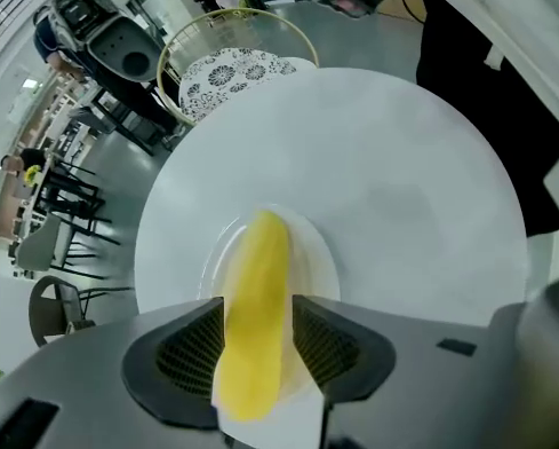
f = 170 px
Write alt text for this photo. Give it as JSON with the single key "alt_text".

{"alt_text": "A gripper with two black fingers reaches toward a long yellow object on a plate on a white table, with chairs in the room behind."}

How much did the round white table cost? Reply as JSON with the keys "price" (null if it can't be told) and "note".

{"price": null, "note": "The photo doesn't show what the table cost."}

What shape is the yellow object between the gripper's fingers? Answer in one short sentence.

It is long and rounded, narrower than it is long.

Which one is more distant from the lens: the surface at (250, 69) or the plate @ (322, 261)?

the surface at (250, 69)

